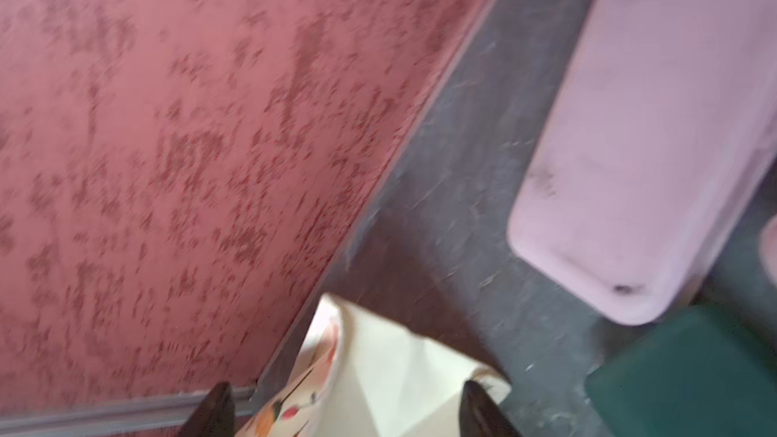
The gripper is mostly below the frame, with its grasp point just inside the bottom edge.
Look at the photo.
Estimate how far from the lens the pink case at pixel (x=691, y=88) is.
Roughly 7.0 inches from the viewpoint.
Self-check: in my camera frame, up or down to aim at the pink case at pixel (x=691, y=88)?
Shift up, then it points at the pink case at pixel (x=691, y=88).
In this picture, the pink case at pixel (x=691, y=88) is left of the gripper or right?
right
